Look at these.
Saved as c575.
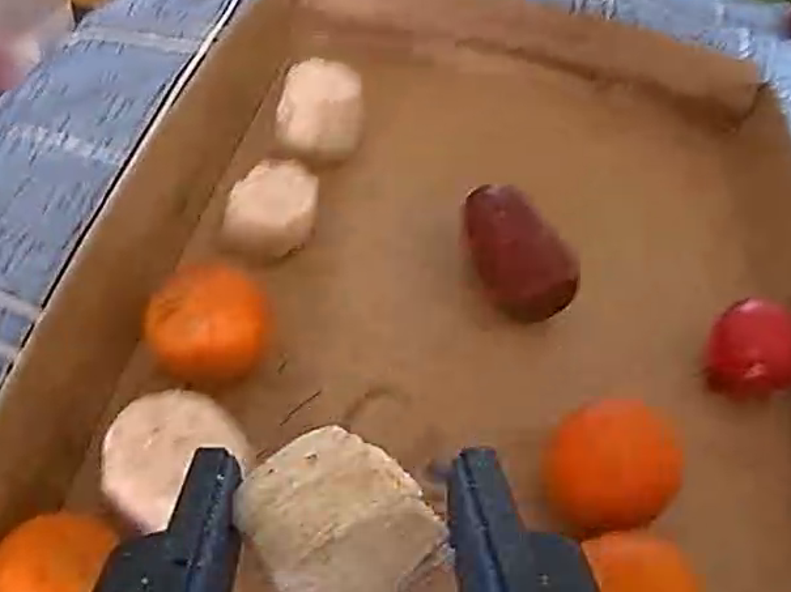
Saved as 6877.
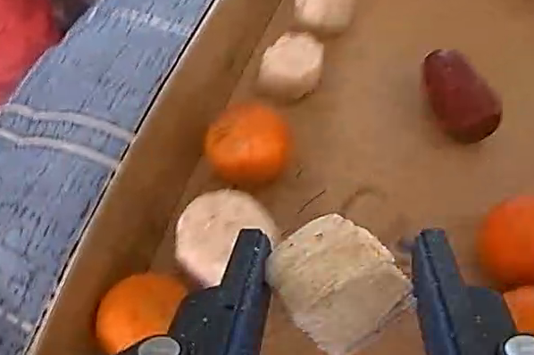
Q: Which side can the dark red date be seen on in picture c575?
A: right
